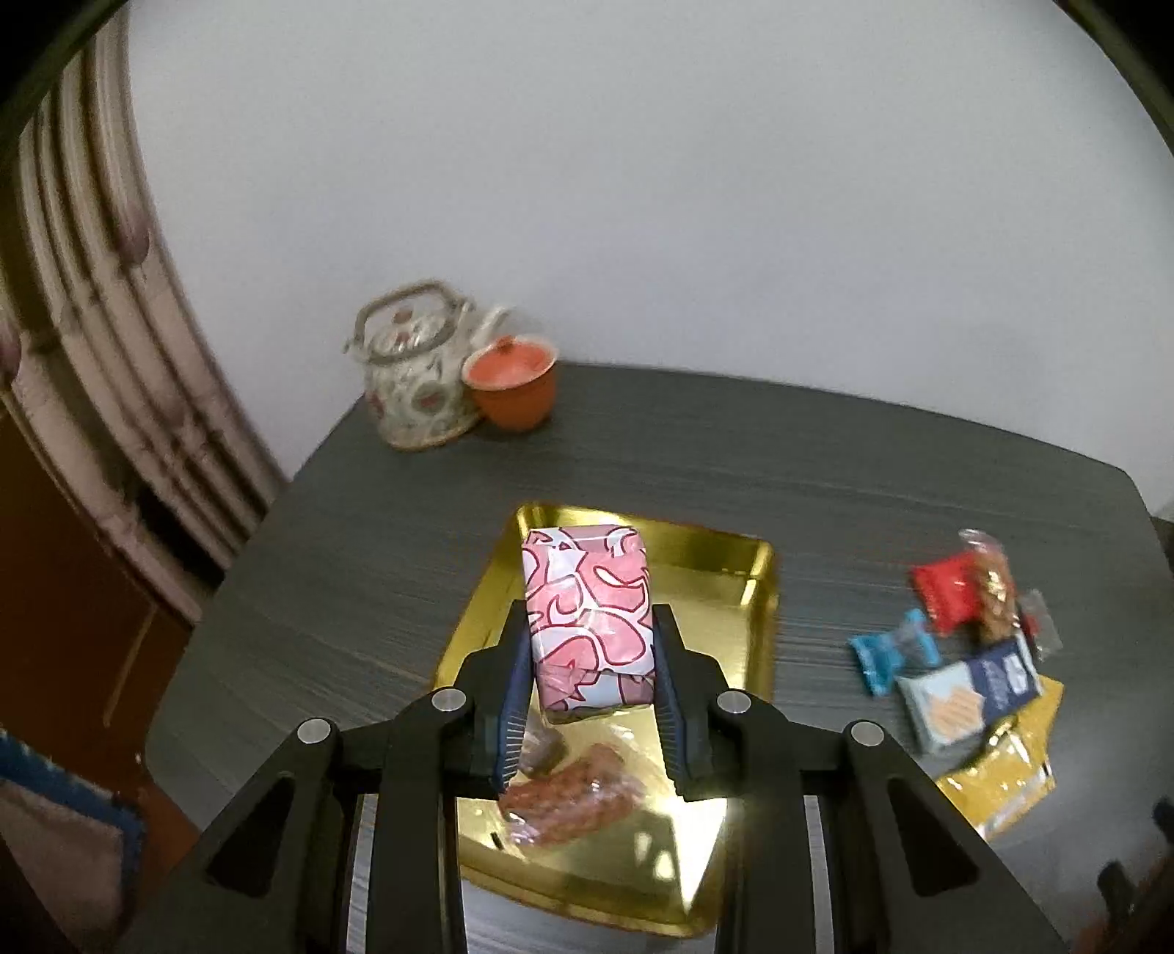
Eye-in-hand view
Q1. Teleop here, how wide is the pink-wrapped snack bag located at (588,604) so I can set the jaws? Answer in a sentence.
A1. The pink-wrapped snack bag located at (588,604) is roughly 3.0 cm across.

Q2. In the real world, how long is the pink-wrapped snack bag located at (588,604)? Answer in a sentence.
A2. End to end, the pink-wrapped snack bag located at (588,604) spans about 4.8 cm.

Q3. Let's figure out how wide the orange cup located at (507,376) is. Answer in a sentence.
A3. Edge to edge, the orange cup located at (507,376) spans 8.3 cm.

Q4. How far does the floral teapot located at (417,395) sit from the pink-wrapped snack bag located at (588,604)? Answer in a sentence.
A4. From the pink-wrapped snack bag located at (588,604) to the floral teapot located at (417,395) it is 34.8 cm.

